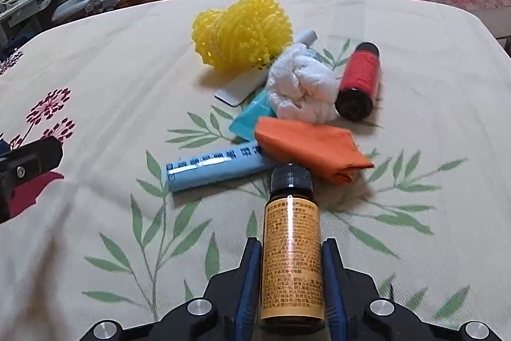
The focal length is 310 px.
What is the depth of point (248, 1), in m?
0.186
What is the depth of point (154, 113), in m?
0.202
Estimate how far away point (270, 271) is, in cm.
10.3
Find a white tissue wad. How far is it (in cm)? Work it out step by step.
Location: (302, 88)
Opposite edges: (267, 79), (338, 84)
Size in pixels = sqrt((338 - 267)^2 + (84 - 79)^2) = 71 px
Actual size ≈ 3.9 cm
Depth = focal length * actual size / size in pixels = 310 * 3.9 / 71 = 17.0 cm
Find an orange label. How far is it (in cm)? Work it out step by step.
Location: (292, 230)
Opposite edges: (263, 257), (320, 257)
Size in pixels = 320 - 263 = 57 px
Actual size ≈ 2.0 cm
Depth = focal length * actual size / size in pixels = 310 * 2.0 / 57 = 10.9 cm
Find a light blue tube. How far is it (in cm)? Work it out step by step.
Location: (216, 169)
Opposite edges: (166, 181), (262, 155)
Size in pixels = sqrt((262 - 166)^2 + (181 - 155)^2) = 99 px
Actual size ≈ 5.0 cm
Depth = focal length * actual size / size in pixels = 310 * 5.0 / 99 = 15.7 cm
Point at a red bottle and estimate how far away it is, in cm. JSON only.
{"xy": [358, 80], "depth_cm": 17.6}
